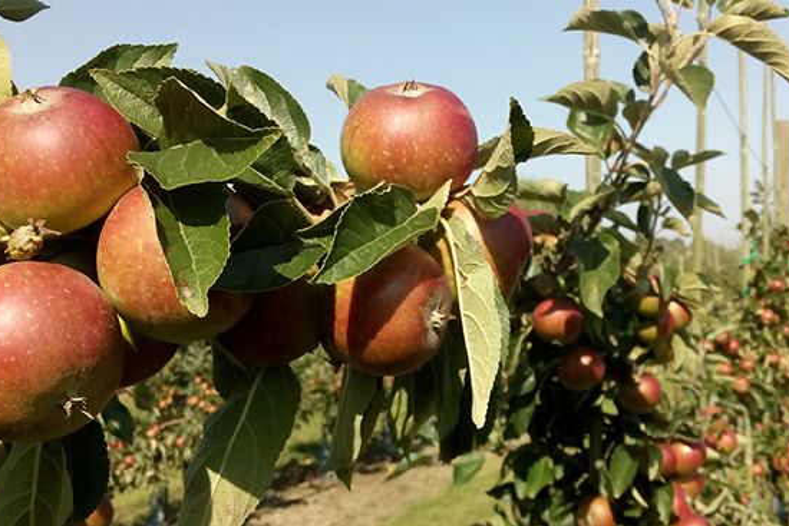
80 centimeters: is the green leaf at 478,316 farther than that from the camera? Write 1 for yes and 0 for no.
0
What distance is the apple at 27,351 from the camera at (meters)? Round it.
From the lens, the apple at 27,351 is about 0.44 meters away.
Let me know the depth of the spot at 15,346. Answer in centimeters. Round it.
The spot at 15,346 appears at a camera distance of 44 centimeters.
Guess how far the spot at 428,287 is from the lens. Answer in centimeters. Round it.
From the lens, the spot at 428,287 is about 50 centimeters away.
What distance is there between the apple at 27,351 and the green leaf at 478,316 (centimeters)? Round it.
The vector from the apple at 27,351 to the green leaf at 478,316 has a length of 18 centimeters.
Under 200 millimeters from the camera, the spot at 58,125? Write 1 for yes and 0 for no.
0
